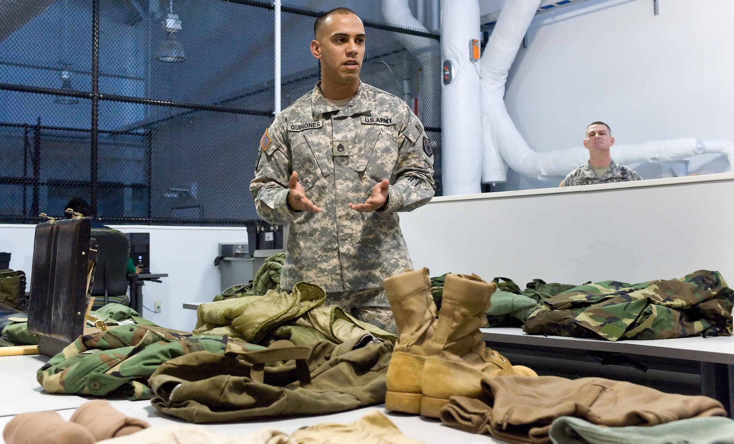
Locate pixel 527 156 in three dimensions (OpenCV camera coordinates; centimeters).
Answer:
(150, -62, 636)

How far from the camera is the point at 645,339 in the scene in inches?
83.7

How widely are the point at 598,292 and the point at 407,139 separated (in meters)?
0.95

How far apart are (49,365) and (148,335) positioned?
225 millimetres

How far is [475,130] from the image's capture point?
21.3 feet

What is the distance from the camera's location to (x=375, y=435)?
0.89 m

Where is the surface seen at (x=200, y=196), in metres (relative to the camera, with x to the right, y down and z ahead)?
(-1.60, -0.25, 6.53)

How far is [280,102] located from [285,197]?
4830 millimetres

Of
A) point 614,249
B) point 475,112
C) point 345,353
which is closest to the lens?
point 345,353

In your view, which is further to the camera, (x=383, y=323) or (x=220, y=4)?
(x=220, y=4)

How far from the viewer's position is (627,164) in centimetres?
569

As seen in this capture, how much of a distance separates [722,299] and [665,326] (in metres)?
0.32

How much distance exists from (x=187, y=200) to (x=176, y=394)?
223 inches

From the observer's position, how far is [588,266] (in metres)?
3.26

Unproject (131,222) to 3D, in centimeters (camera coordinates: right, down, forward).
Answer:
(-182, 0, 525)

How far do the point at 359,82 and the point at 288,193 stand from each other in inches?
23.5

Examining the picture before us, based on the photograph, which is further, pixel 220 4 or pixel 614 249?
pixel 220 4

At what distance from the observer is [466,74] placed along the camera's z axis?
21.4 ft

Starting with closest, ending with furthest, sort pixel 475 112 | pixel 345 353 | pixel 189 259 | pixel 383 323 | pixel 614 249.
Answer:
pixel 345 353
pixel 383 323
pixel 614 249
pixel 189 259
pixel 475 112

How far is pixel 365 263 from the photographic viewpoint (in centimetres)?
206

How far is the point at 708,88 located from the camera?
5449 millimetres

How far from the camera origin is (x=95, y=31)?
16.8ft
